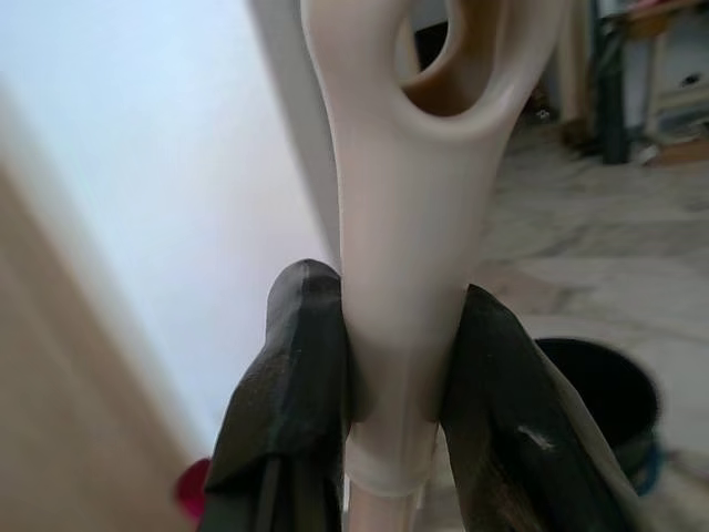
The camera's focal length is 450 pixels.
Along the viewing direction, how far away is pixel (447, 429)?
1. 80 mm
2. 50 mm
1.
please estimate depth for the cream broom handle seen at (406, 211)
1. 61 mm
2. 39 mm
1.
Which of pixel (255, 122) and pixel (353, 380) is at the front, depth-wise?
1. pixel (353, 380)
2. pixel (255, 122)
1.
How far away does pixel (78, 462) sit from the point where this was shot?
1. 764 mm
2. 1421 mm
1.
the depth at pixel (72, 277)?
1. 89 mm
2. 809 mm
3. 387 mm
4. 186 mm
2.
